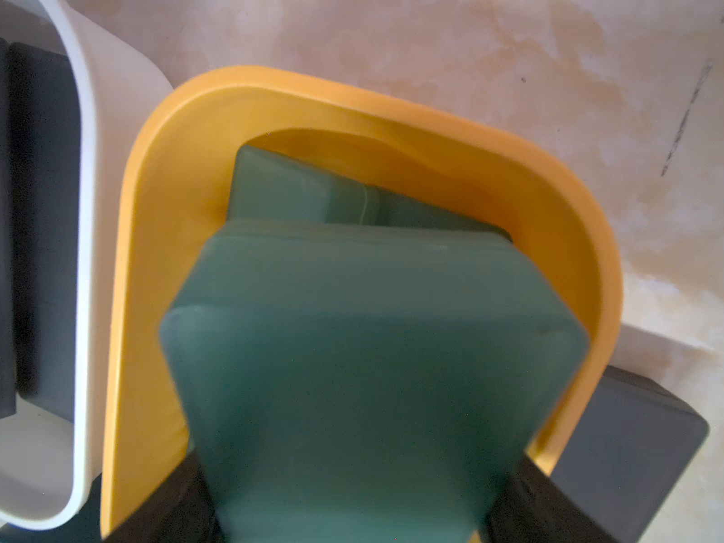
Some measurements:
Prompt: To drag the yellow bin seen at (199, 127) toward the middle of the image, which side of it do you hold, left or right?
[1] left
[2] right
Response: 2

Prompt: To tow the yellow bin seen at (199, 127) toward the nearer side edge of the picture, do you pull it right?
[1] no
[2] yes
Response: 1

